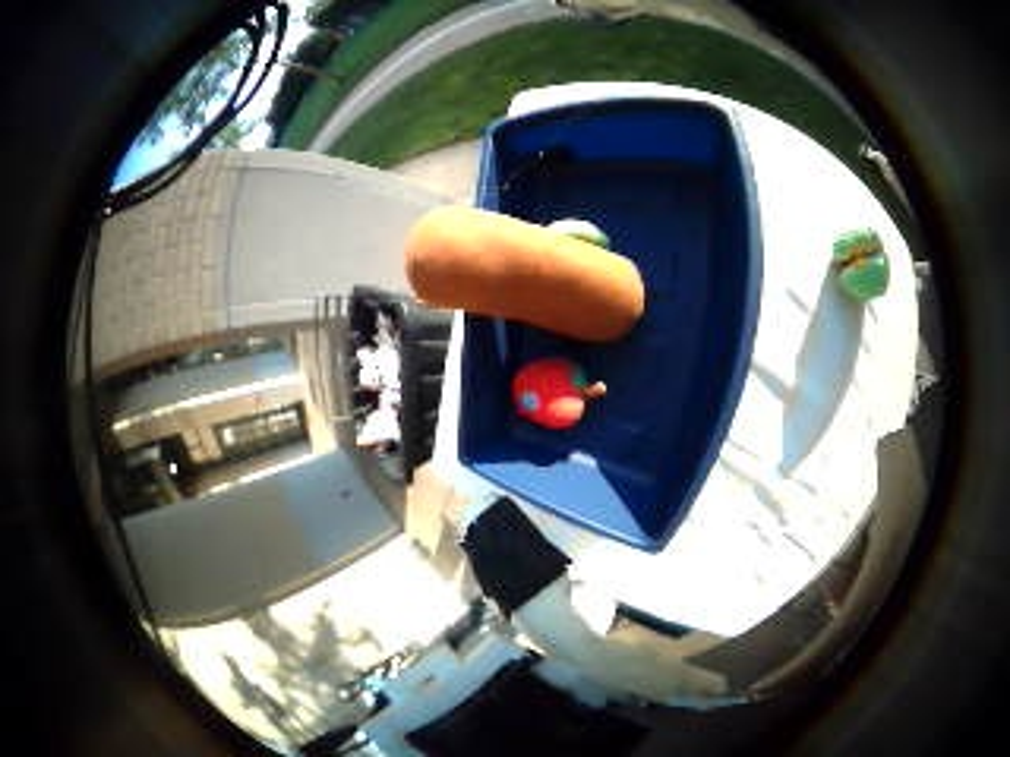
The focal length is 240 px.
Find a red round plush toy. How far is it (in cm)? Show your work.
Pixel: (550, 392)
Endpoints: (522, 366), (581, 418)
Span in the image = √((581 − 522)² + (418 − 366)²) = 79 px
Actual span ≈ 7.9 cm
Depth = focal length × actual span ÷ span in the image = 240 × 7.9 ÷ 79 = 24.0 cm
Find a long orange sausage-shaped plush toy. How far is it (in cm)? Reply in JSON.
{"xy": [528, 272], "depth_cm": 14.9}
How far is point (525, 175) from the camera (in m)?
0.236
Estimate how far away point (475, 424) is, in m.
0.275
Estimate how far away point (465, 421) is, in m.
0.263
